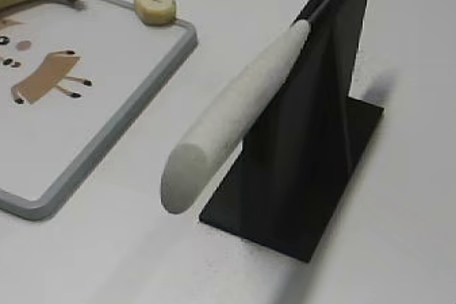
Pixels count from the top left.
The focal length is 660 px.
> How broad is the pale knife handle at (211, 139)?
1.9cm or so.
